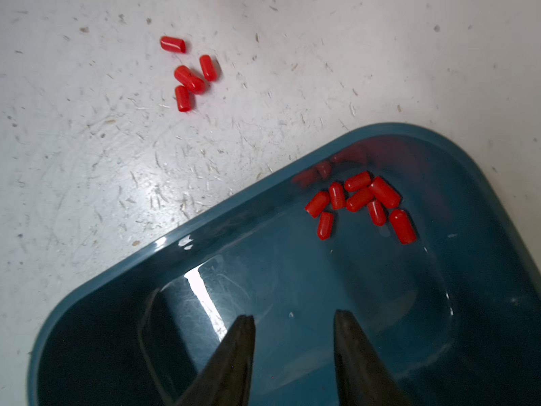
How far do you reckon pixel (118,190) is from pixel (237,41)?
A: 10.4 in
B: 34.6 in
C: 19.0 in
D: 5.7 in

D

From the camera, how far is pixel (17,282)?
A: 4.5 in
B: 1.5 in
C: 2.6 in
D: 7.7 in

D

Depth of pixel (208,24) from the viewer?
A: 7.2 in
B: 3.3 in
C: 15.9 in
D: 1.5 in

A

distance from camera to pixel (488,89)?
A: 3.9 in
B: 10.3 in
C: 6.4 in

C

